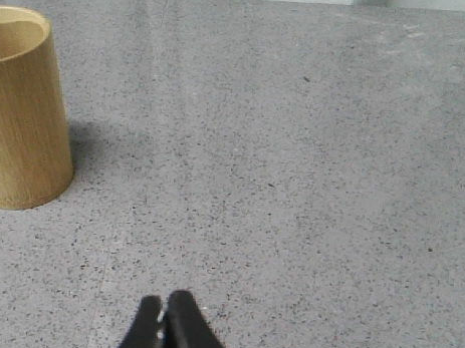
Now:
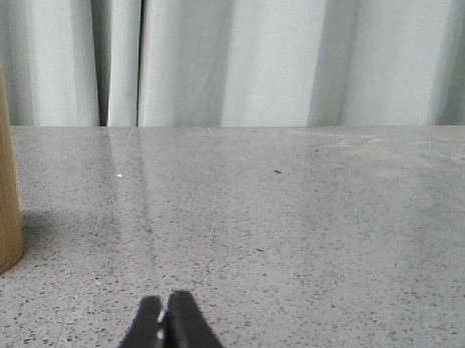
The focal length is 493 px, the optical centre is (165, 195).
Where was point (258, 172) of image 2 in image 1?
[287, 79]
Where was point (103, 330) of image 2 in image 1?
[138, 261]
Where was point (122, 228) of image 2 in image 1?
[155, 148]
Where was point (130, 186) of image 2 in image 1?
[164, 91]
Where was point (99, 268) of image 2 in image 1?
[136, 196]
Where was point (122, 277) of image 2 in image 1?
[153, 208]
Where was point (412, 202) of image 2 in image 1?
[423, 131]
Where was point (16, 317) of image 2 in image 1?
[73, 243]
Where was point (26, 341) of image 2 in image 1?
[82, 267]
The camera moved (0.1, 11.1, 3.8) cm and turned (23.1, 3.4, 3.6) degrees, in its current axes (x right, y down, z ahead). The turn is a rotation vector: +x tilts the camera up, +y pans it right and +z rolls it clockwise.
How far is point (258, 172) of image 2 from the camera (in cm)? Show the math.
Match in image 1: (287, 79)
Lens distortion: small
With the camera's turn undone = (287, 79) rotated by (-23.1, -3.4, -3.6) degrees = (253, 274)
Shift in y = 274 - 172 = 102 px
Pixels from centre = 274 - 195 = 79 px
Depth = (focal length * move down - pixels from centre * move ahead) / shift = (493 * 11.1 - 79 * 3.8) / 102 = (5472.3 - 300.2) / 102 = 5172.1 / 102 = 50.7 cm
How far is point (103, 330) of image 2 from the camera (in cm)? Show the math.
Match in image 1: (138, 261)
Lens distortion: small
With the camera's turn undone = (138, 261) rotated by (-23.1, -3.4, -3.6) degrees = (114, 492)
Shift in y = 492 - 330 = 162 px
Pixels from centre = 492 - 195 = 297 px
Depth = (focal length * move down - pixels from centre * move ahead) / shift = (493 * 11.1 - 297 * 3.8) / 162 = (5472.3 - 1128.6) / 162 = 4343.7 / 162 = 26.8 cm
